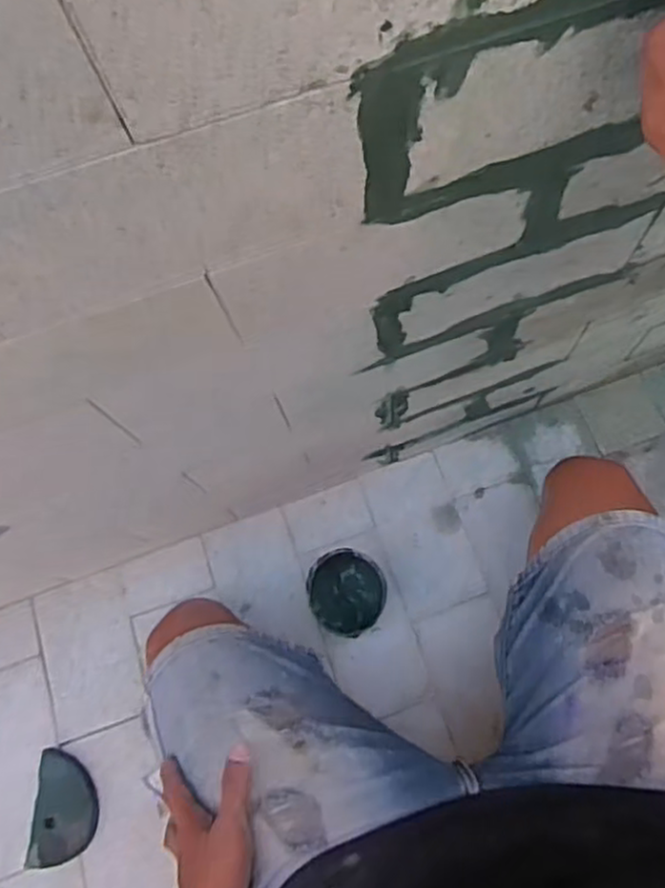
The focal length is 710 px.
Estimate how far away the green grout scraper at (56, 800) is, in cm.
74.2
